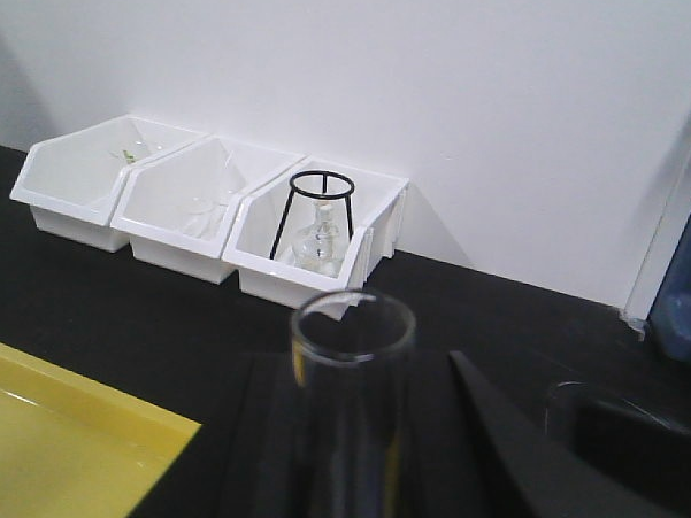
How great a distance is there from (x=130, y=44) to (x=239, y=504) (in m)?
0.931

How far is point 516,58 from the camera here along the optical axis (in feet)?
2.238

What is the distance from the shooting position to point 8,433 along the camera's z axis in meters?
0.496

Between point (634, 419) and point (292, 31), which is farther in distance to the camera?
point (292, 31)

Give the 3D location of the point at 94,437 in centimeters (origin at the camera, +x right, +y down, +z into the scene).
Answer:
(-21.6, 15.3, 49.9)

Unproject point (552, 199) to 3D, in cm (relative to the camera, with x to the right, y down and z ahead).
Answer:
(27.0, -7.8, 74.1)

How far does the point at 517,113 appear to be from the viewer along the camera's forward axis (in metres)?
0.710

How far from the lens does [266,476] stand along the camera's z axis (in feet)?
0.259

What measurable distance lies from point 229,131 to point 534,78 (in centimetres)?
45.1

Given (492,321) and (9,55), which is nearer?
(492,321)

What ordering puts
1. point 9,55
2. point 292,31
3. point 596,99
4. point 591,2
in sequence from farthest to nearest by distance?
point 9,55 → point 292,31 → point 596,99 → point 591,2

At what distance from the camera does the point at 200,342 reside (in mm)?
624

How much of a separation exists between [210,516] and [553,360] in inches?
25.44

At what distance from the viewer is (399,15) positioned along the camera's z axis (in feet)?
2.330

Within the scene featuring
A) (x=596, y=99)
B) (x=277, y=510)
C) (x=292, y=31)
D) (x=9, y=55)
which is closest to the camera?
(x=277, y=510)

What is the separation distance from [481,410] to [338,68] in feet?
2.416

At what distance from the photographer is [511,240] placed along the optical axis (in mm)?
785

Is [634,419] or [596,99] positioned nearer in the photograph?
[634,419]

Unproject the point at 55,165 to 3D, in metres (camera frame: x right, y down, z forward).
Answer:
(-0.406, -0.131, 0.801)

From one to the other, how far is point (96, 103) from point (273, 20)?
14.45 inches

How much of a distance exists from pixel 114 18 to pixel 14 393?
593 mm

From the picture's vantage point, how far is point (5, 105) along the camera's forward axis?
102.1 centimetres

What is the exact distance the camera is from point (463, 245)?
0.814 m
